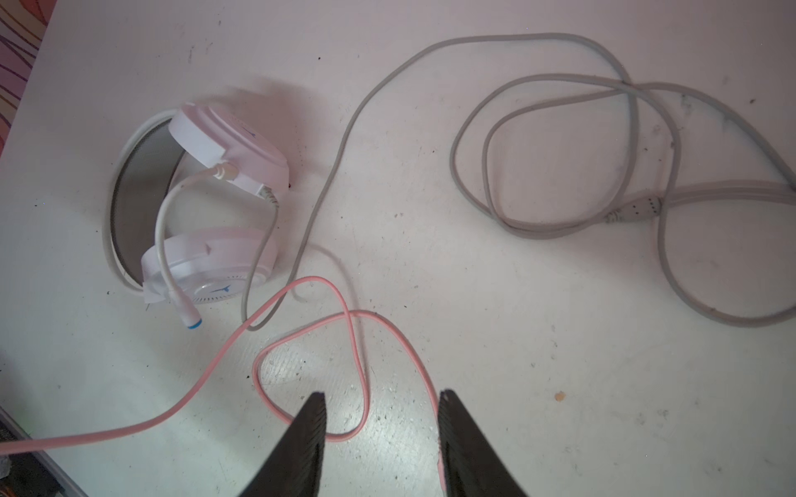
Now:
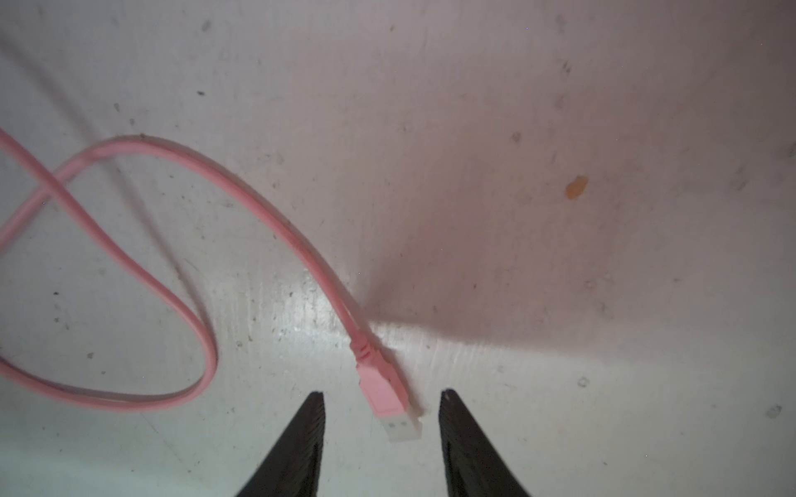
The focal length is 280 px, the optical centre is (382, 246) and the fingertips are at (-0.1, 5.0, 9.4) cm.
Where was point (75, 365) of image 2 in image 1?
[293, 401]
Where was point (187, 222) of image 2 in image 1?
[379, 351]
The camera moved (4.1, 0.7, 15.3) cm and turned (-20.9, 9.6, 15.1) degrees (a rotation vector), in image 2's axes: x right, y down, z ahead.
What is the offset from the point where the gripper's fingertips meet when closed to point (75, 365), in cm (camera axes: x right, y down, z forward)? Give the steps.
Match in image 1: (293, 401)
Lens distortion: small
Corrected for the turn = (293, 401) rotated by (20.9, -9.6, -15.1) degrees = (283, 313)
Parallax in x = 283 - 75 = 208 px
Pixels from centre = 283 - 382 = -99 px
Depth = (focal length · move right - pixels from centre · move ahead) / parallax = (280 · 4.1 - (-99) · 15.3) / 208 = (1148 - (-1514.7)) / 208 = 2662.7 / 208 = 12.8 cm
Right of the camera ≈ -14.1 cm
Down from the camera ≈ 5.1 cm
Offset = (right, down, depth) - fingertips = (-14.1, 5.1, 12.8) - (-0.1, 5.0, 9.4) = (-14.0, 0.1, 3.4) cm
Between the fingers? no
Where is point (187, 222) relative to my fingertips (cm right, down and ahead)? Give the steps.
Match in image 1: (379, 351)
Lens distortion: small
Corrected for the turn = (379, 351) rotated by (20.9, -9.6, -15.1) degrees = (346, 249)
Parallax in x = 346 - 187 = 159 px
Pixels from centre = 346 - 382 = -36 px
Depth = (focal length · move right - pixels from centre · move ahead) / parallax = (280 · 4.1 - (-36) · 15.3) / 159 = (1148 - (-550.8)) / 159 = 1698.8 / 159 = 10.7 cm
Right of the camera = (x - centre x) · depth / focal length = (187 - 382) · 10.7 / 280 = -7.5 cm
Down from the camera = (y - centre y) · depth / focal length = (222 - 246) · 10.7 / 280 = -0.9 cm
Offset = (right, down, depth) - fingertips = (-7.5, -0.9, 10.7) - (-0.1, 5.0, 9.4) = (-7.4, -5.9, 1.3) cm
Between the fingers? no
